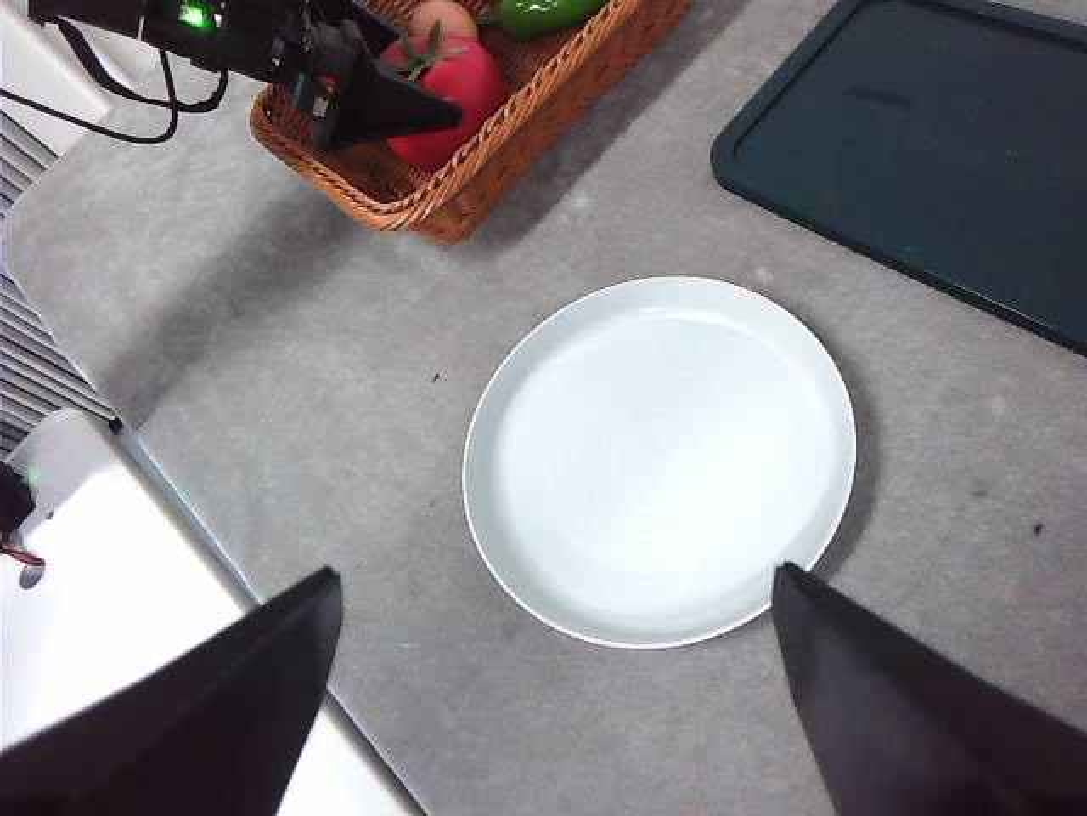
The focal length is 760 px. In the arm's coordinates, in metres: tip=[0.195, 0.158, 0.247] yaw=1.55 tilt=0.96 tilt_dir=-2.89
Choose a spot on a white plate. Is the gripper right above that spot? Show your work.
White plate: pixel (663, 461)
Where the gripper would land: (759, 756)
Gap right in the image ≈ -0.027 m
Gap up in the image ≈ 0.127 m
Image right, in the arm's axes = (cos(yaw), sin(yaw)) = (cos(1.55), sin(1.55)) = (0.021, 1.000)
Image up, in the arm's axes = (-sin(yaw), cos(yaw)) = (-1.000, 0.021)
Move = gap right * image right + gap up * image up = -0.027 * (0.021, 1.000) + 0.127 * (-1.000, 0.021) = (-0.128, -0.024) m
Target = tip + move = (0.195, 0.158) + (-0.128, -0.024) = (0.067, 0.134) m
Length of the move = sqrt((-0.128)^2 + (-0.024)^2) = 0.130 m
Lined up (within 0.02 m)? 0.130 >= 0.02, so no
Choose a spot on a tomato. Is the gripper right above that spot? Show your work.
Tomato: pixel (445, 77)
Where the gripper would land: (759, 756)
Gap right in the image ≈ -0.118 m
Gap up in the image ≈ 0.347 m
Image right, in the arm's axes = (cos(yaw), sin(yaw)) = (cos(1.55), sin(1.55)) = (0.021, 1.000)
Image up, in the arm's axes = (-sin(yaw), cos(yaw)) = (-1.000, 0.021)
Move = gap right * image right + gap up * image up = -0.118 * (0.021, 1.000) + 0.347 * (-1.000, 0.021) = (-0.349, -0.111) m
Target = tip + move = (0.195, 0.158) + (-0.349, -0.111) = (-0.154, 0.047) m
Length of the move = sqrt((-0.349)^2 + (-0.111)^2) = 0.366 m
Lined up (within 0.02 m)? 0.366 >= 0.02, so no
